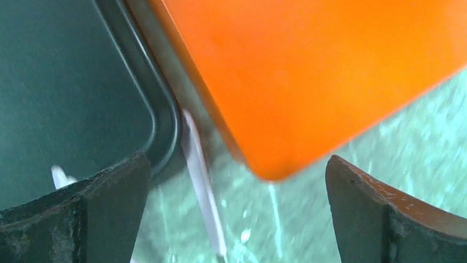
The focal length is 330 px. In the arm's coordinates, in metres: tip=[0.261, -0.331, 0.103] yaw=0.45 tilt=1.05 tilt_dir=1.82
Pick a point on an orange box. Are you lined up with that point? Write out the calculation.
Orange box: at (323, 24)
Spot straight below the gripper: (202, 159)
Error right in the picture: about 0.055 m
Error up in the picture: about 0.078 m
Picture right, in the arm's axes = (cos(yaw), sin(yaw)) = (cos(0.45), sin(0.45)) = (0.900, 0.435)
Picture up, in the arm's axes = (-sin(yaw), cos(yaw)) = (-0.435, 0.900)
Move = error right * picture right + error up * picture up = 0.055 * (0.900, 0.435) + 0.078 * (-0.435, 0.900) = (0.016, 0.094) m
New position = tip + move = (0.261, -0.331) + (0.016, 0.094) = (0.277, -0.237) m
Distance to move = sqrt(0.016^2 + 0.094^2) = 0.095 m
Lined up (within 0.02 m)? 0.095 >= 0.02, so no
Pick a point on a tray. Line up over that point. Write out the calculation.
Tray: at (49, 95)
Spot straight below the gripper: (202, 159)
Error right in the picture: about -0.096 m
Error up in the picture: about 0.038 m
Picture right, in the arm's axes = (cos(yaw), sin(yaw)) = (cos(0.45), sin(0.45)) = (0.900, 0.435)
Picture up, in the arm's axes = (-sin(yaw), cos(yaw)) = (-0.435, 0.900)
Move = error right * picture right + error up * picture up = -0.096 * (0.900, 0.435) + 0.038 * (-0.435, 0.900) = (-0.103, -0.008) m
New position = tip + move = (0.261, -0.331) + (-0.103, -0.008) = (0.158, -0.339) m
Distance to move = sqrt((-0.103)^2 + (-0.008)^2) = 0.103 m
Lined up before the move (within 0.02 m)? 0.103 >= 0.02, so no
